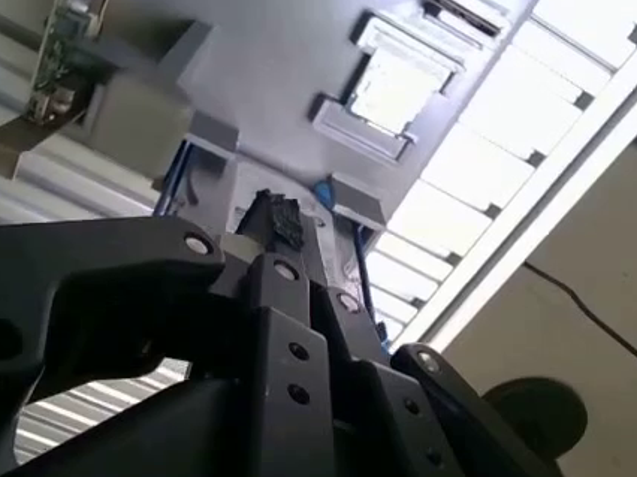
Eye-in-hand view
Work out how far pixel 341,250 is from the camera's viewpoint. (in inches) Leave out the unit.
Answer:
12.0
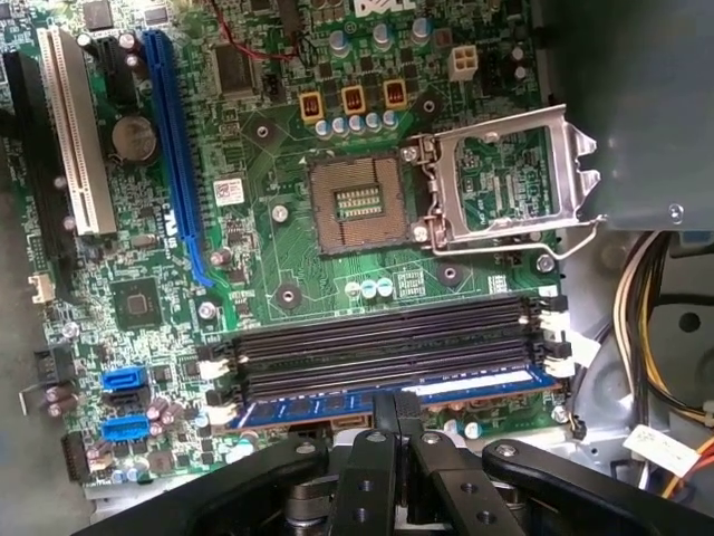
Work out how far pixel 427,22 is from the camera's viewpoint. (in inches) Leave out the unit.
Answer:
7.2
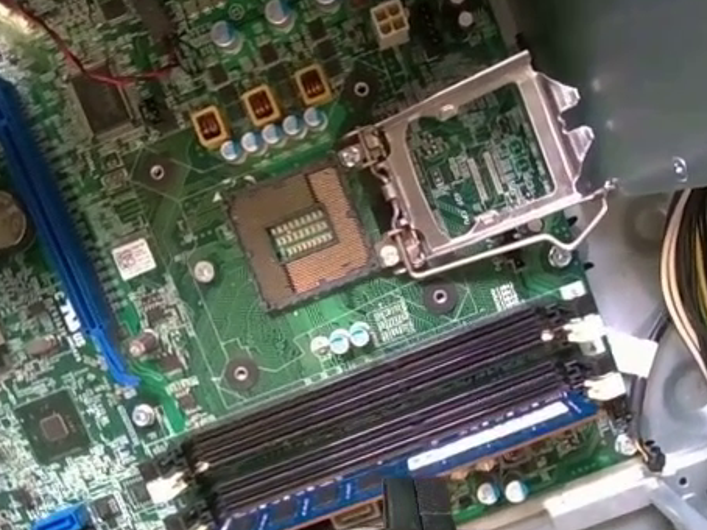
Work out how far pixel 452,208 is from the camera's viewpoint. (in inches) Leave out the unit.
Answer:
8.4
